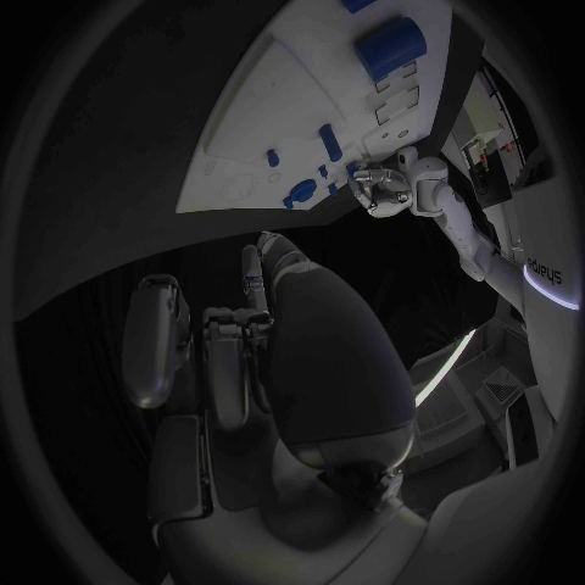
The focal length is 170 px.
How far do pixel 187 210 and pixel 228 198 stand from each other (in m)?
0.070

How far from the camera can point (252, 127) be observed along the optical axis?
0.411 ft

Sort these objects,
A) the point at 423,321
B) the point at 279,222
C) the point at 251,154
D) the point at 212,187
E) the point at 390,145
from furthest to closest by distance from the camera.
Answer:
the point at 423,321, the point at 279,222, the point at 390,145, the point at 212,187, the point at 251,154

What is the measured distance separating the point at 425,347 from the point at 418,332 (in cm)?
15.9

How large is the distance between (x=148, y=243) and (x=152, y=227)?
0.147 ft

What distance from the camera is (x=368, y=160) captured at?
0.292 m

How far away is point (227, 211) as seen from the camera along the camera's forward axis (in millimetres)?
287

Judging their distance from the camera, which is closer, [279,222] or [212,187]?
[212,187]

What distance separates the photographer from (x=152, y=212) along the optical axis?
0.570 feet

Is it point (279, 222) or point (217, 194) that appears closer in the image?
point (217, 194)

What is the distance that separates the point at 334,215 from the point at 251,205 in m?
0.519

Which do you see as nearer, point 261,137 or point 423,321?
point 261,137

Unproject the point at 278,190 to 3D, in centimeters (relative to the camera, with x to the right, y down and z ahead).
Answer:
(-2.2, -16.0, 29.9)

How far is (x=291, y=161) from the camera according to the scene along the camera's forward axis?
0.205 m

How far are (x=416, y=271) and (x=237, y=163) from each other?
1191 millimetres

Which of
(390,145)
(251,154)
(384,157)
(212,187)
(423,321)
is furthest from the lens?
(423,321)

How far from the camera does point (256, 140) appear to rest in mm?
144

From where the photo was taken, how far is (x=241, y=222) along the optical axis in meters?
0.367

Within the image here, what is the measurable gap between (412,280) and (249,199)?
1.114 meters

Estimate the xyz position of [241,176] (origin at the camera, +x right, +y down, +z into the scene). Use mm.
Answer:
(-70, -135, 210)

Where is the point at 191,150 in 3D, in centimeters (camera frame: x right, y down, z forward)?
(-10.6, -12.3, 13.3)

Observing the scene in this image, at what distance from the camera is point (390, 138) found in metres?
0.220

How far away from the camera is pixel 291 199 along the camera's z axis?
333 millimetres
